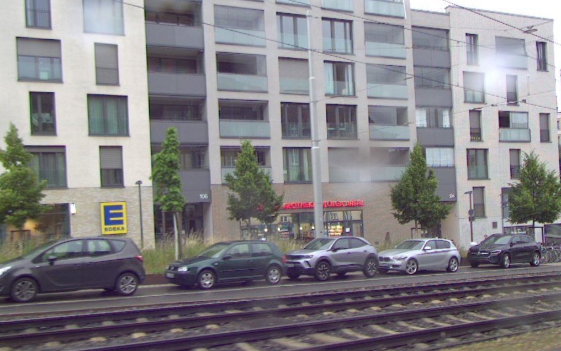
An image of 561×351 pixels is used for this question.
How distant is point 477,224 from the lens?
141 ft

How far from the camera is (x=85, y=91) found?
31185 millimetres

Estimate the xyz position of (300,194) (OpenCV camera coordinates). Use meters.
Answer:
(1.31, 1.24, 36.50)

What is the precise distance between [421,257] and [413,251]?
1.58ft

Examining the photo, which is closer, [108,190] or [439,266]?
[439,266]

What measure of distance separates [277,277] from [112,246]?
5749mm

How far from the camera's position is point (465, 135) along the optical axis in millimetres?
43055

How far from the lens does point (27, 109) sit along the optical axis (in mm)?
29658

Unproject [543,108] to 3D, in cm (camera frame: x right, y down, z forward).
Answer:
(2179, -527, 4686)

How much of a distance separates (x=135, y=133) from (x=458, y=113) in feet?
81.5

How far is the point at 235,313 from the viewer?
31.1ft

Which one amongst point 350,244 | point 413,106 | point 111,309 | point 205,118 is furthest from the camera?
point 413,106

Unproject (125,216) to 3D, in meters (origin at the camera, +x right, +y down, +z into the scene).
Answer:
(-9.13, 2.32, 31.37)

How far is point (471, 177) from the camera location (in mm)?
43002

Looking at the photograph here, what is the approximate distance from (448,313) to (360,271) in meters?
10.8

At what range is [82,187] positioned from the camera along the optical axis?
30.5 m

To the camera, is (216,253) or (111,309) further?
(216,253)

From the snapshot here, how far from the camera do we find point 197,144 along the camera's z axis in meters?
35.6

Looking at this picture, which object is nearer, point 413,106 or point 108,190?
point 108,190

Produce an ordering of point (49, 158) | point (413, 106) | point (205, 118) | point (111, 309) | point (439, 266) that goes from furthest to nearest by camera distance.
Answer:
point (413, 106) > point (205, 118) > point (49, 158) > point (439, 266) > point (111, 309)

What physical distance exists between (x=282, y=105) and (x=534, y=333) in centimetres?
3016

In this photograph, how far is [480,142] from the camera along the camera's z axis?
43.7m

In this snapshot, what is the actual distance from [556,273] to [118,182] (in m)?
22.8
